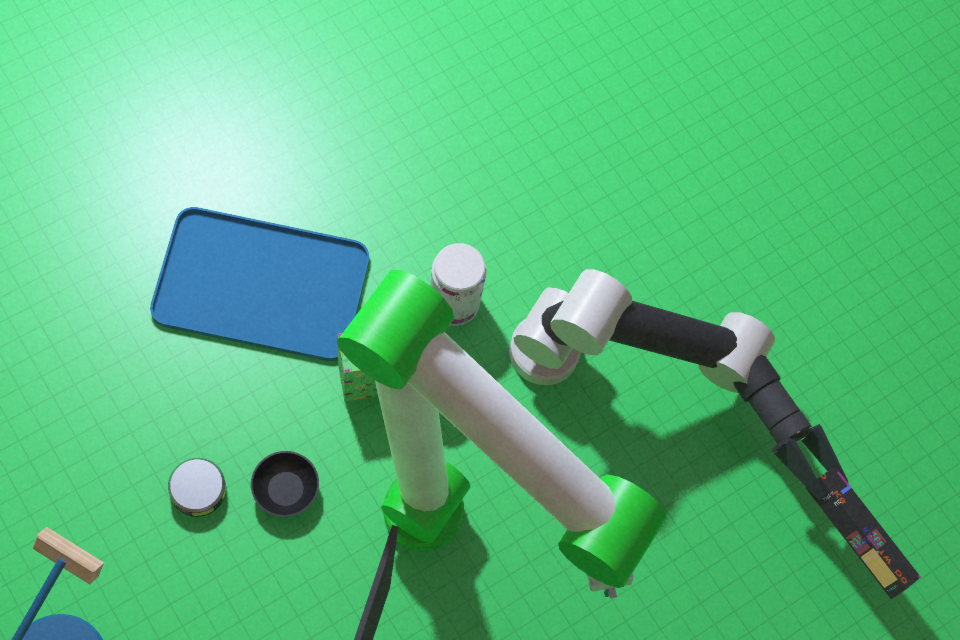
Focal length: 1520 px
| range to pixel (x=189, y=127) | 2.55 meters. |
| measured distance pixel (x=769, y=413) to the tray seen at (x=259, y=283) | 0.83 meters. |
| line length the can seen at (x=197, y=487) to the jar seen at (x=459, y=280) | 0.50 meters. |
| nearer of the can seen at (x=197, y=487) and pixel (x=367, y=339) | Pixel (x=367, y=339). |
